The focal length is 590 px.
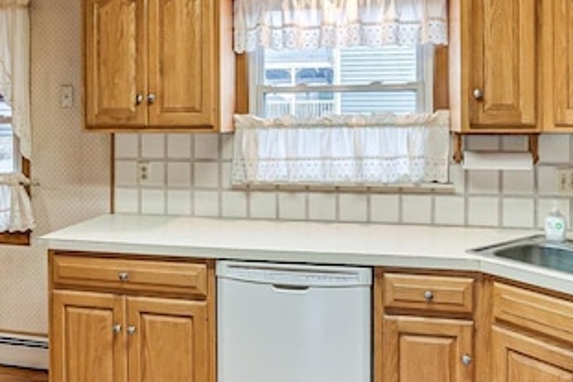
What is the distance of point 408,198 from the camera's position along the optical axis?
277 cm

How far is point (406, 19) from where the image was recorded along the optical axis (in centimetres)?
257

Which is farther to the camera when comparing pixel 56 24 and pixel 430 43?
pixel 56 24

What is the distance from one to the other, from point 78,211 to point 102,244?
876 mm

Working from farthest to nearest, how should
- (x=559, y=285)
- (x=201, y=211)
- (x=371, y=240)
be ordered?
(x=201, y=211) → (x=371, y=240) → (x=559, y=285)

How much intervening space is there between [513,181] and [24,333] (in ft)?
8.92

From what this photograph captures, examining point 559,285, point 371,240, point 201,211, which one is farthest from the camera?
point 201,211

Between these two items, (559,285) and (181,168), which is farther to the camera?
(181,168)

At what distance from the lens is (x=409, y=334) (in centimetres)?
224

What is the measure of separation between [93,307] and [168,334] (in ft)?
1.15

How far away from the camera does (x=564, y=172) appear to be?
261 centimetres

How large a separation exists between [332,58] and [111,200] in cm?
138

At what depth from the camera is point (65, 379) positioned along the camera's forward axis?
2553 mm

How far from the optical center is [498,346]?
215cm

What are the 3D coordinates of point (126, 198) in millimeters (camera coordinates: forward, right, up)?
(3078, -854, -33)

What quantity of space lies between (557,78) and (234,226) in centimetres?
148

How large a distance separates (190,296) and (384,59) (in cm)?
138

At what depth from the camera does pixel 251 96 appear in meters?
2.87

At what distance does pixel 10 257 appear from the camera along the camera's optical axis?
132 inches

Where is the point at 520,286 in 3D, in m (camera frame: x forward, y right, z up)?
(2.07, 0.77, -0.31)

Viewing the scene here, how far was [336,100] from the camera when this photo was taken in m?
2.82

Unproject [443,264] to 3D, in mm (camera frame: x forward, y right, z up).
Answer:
(2181, 552, -253)

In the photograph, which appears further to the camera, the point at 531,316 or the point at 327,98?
the point at 327,98
